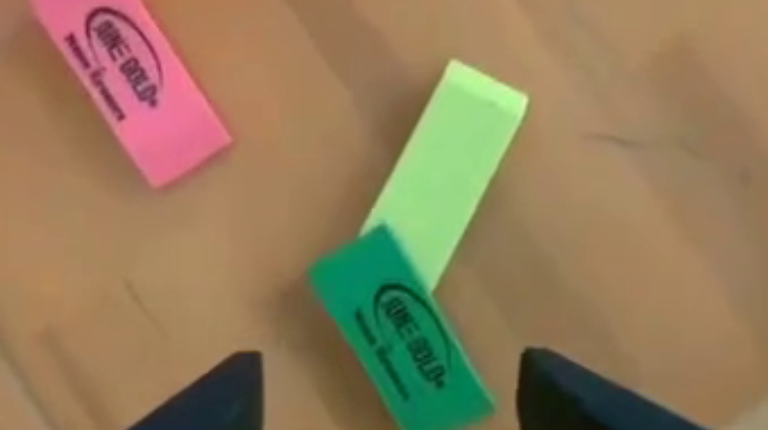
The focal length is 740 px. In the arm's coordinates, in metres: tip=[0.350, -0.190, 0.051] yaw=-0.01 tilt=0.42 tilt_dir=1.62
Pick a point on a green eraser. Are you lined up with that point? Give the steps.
Green eraser: at (402, 336)
Spot straight below the gripper: (388, 357)
Gap right in the picture ≈ 0.003 m
Gap up in the picture ≈ 0.005 m
Picture right, in the arm's axes = (cos(yaw), sin(yaw)) = (cos(-0.01), sin(-0.01)) = (1.000, -0.010)
Picture up, in the arm's axes = (-sin(yaw), cos(yaw)) = (0.010, 1.000)
Move = gap right × picture right + gap up × picture up = 0.003 × (1.000, -0.010) + 0.005 × (0.010, 1.000) = (0.003, 0.005) m
Target = tip + move = (0.350, -0.190) + (0.003, 0.005) = (0.353, -0.185) m
Distance to move = √(0.003² + 0.005²) = 0.006 m
Lined up (within 0.02 m)? 0.006 < 0.02, so yes
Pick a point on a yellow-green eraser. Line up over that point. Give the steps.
Yellow-green eraser: at (449, 164)
Spot straight below the gripper: (388, 357)
Gap right in the picture ≈ 0.014 m
Gap up in the picture ≈ 0.042 m
Picture right, in the arm's axes = (cos(yaw), sin(yaw)) = (cos(-0.01), sin(-0.01)) = (1.000, -0.010)
Picture up, in the arm's axes = (-sin(yaw), cos(yaw)) = (0.010, 1.000)
Move = gap right × picture right + gap up × picture up = 0.014 × (1.000, -0.010) + 0.042 × (0.010, 1.000) = (0.014, 0.042) m
Target = tip + move = (0.350, -0.190) + (0.014, 0.042) = (0.364, -0.148) m
Distance to move = √(0.014² + 0.042²) = 0.044 m
Lined up already (within 0.02 m)? 0.044 ≥ 0.02, so no
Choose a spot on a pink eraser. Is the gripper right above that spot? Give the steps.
Pink eraser: at (132, 66)
Spot straight below the gripper: (388, 357)
Gap right in the picture ≈ -0.056 m
Gap up in the picture ≈ 0.062 m
Picture right, in the arm's axes = (cos(yaw), sin(yaw)) = (cos(-0.01), sin(-0.01)) = (1.000, -0.010)
Picture up, in the arm's axes = (-sin(yaw), cos(yaw)) = (0.010, 1.000)
Move = gap right × picture right + gap up × picture up = -0.056 × (1.000, -0.010) + 0.062 × (0.010, 1.000) = (-0.055, 0.063) m
Target = tip + move = (0.350, -0.190) + (-0.055, 0.063) = (0.295, -0.127) m
Distance to move = √((-0.055)² + 0.063²) = 0.084 m
Lined up (within 0.02 m)? 0.084 ≥ 0.02, so no
